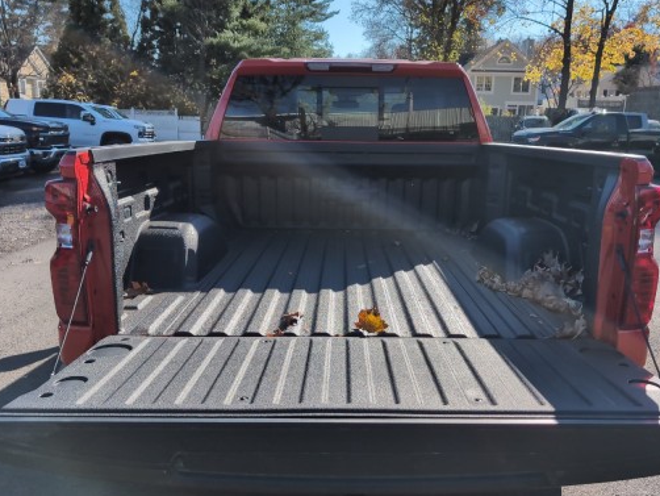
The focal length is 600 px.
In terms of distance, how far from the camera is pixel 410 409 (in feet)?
7.00

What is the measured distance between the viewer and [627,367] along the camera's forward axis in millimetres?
2550

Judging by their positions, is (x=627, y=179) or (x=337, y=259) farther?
(x=337, y=259)

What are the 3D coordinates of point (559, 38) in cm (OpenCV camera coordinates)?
(1356, -1235, 3516)

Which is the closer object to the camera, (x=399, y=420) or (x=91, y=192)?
(x=399, y=420)

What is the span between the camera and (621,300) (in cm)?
279

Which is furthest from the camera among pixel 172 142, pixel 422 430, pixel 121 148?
pixel 172 142

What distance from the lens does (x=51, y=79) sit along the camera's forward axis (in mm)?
35189

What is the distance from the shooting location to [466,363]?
8.50 feet

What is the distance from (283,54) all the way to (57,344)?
35661 millimetres

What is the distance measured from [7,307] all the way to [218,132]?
3.01 metres

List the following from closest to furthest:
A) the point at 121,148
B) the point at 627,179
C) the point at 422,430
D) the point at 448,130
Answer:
the point at 422,430 < the point at 627,179 < the point at 121,148 < the point at 448,130

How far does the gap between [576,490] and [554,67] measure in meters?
42.1

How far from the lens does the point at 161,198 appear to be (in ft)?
13.0

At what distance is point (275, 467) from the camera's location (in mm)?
2093

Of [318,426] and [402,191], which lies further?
[402,191]

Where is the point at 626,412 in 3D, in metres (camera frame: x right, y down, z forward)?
(1.07, 0.59, 2.13)

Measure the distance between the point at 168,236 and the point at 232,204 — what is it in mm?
1400

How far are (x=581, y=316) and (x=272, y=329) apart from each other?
1569mm

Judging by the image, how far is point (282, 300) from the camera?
3.46 meters

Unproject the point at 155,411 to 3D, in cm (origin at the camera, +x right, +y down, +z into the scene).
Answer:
(-61, 57, 214)

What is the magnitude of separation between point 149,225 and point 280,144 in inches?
57.5

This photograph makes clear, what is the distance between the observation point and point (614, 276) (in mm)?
2799
